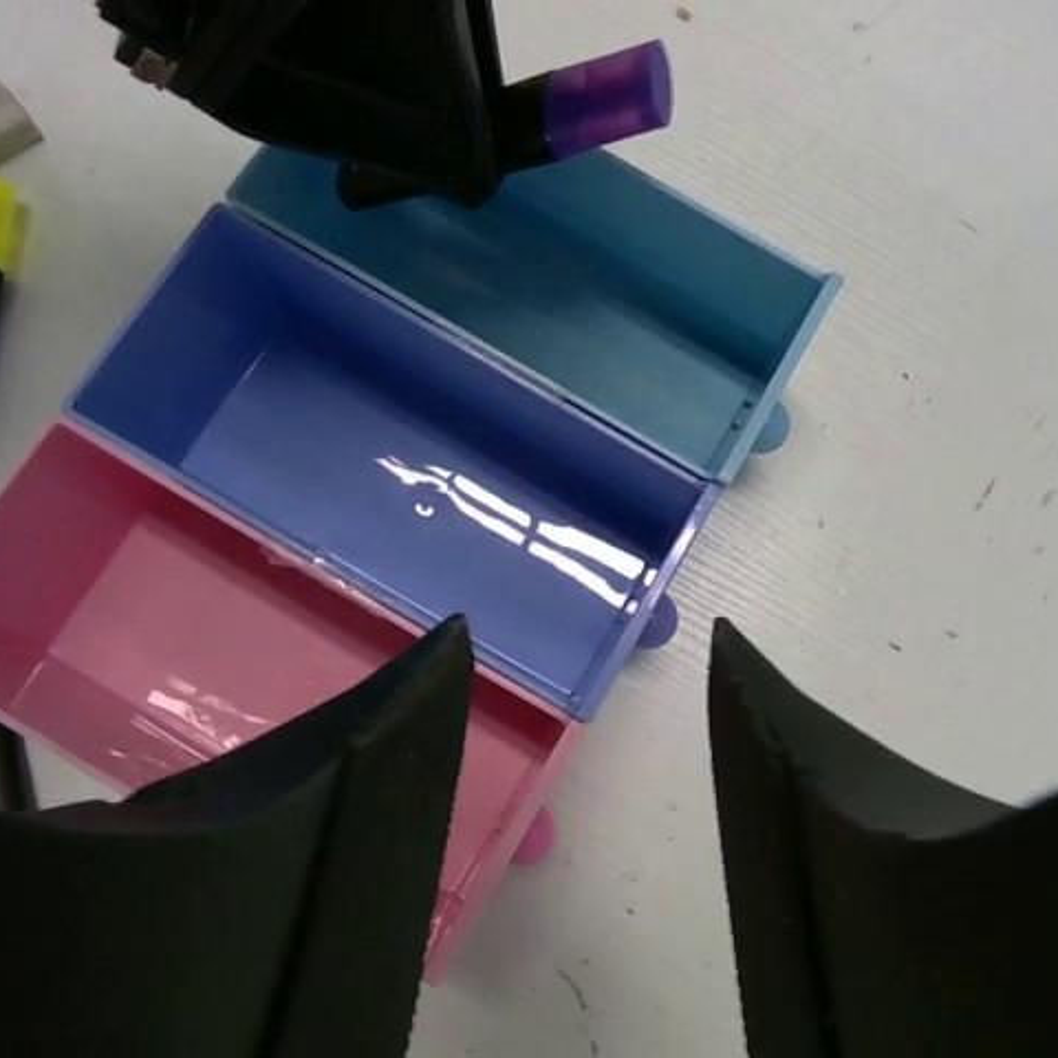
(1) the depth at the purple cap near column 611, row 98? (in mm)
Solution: 217 mm.
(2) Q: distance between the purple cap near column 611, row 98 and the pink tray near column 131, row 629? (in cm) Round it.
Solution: 23 cm.
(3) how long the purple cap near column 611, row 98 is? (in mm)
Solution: 34 mm.
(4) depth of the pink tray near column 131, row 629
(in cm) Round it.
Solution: 29 cm.
